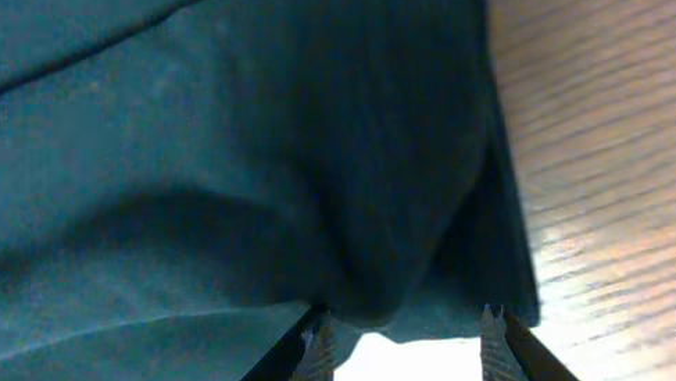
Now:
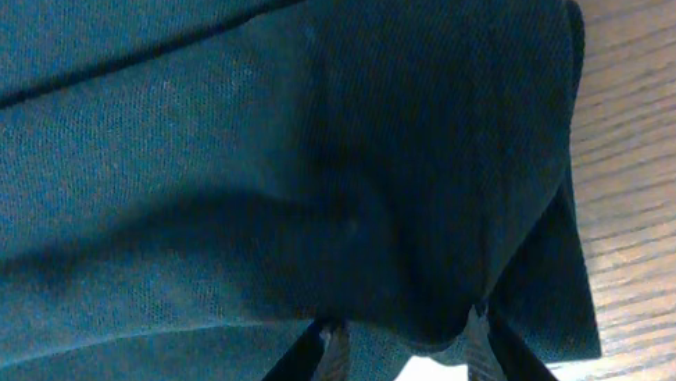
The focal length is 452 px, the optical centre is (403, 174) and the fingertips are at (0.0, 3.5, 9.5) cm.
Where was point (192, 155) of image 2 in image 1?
[131, 153]
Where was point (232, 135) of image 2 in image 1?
[166, 130]
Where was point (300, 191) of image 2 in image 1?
[232, 178]
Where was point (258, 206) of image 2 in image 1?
[194, 200]
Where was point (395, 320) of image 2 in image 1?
[339, 303]
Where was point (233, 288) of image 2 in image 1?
[181, 282]
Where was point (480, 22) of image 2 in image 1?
[381, 3]
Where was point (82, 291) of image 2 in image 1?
[37, 292]
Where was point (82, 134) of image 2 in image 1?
[21, 139]
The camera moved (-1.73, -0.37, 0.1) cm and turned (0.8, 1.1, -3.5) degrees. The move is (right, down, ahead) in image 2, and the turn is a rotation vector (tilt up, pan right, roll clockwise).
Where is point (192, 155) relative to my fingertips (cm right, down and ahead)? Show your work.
Match in image 1: (131, 153)
Lens distortion: small
Without the rotation = (131, 153) rotated by (-0.8, -1.1, 3.5) degrees = (121, 142)
Parallax in x = 121 − 192 = -71 px
Pixels from centre = 121 − 403 = -282 px
Depth = (focal length × move right − pixels from centre × move ahead) / parallax = (452 × (-1.73) − (-282) × 0.1) / (-71) = (-781.96 − (-28.2)) / (-71) = -753.76 / (-71) = 10.6 cm
Right of the camera = (x − centre x) × depth / focal length = (192 − 403) × 10.6 / 452 = -4.9 cm
Down from the camera = (y − centre y) × depth / focal length = (155 − 174) × 10.6 / 452 = -0.4 cm
From the fingertips = (right, down, depth) − fingertips = (-4.9, -0.4, 10.6) − (0.0, 3.5, 9.5) = (-4.9, -3.9, 1.1) cm
Between the fingers? no
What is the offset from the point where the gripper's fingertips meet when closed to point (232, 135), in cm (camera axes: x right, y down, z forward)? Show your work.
Match in image 1: (166, 130)
Lens distortion: small
Without the rotation = (166, 130) rotated by (-0.8, -1.1, 3.5) degrees = (158, 121)
Parallax in x = 158 − 232 = -74 px
Pixels from centre = 158 − 403 = -245 px
Depth = (focal length × move right − pixels from centre × move ahead) / parallax = (452 × (-1.73) − (-245) × 0.1) / (-74) = (-781.96 − (-24.5)) / (-74) = -757.46 / (-74) = 10.2 cm
Right of the camera = (x − centre x) × depth / focal length = (232 − 403) × 10.2 / 452 = -3.9 cm
Down from the camera = (y − centre y) × depth / focal length = (135 − 174) × 10.2 / 452 = -0.9 cm
From the fingertips = (right, down, depth) − fingertips = (-3.9, -0.9, 10.2) − (0.0, 3.5, 9.5) = (-3.9, -4.4, 0.7) cm
Between the fingers? no
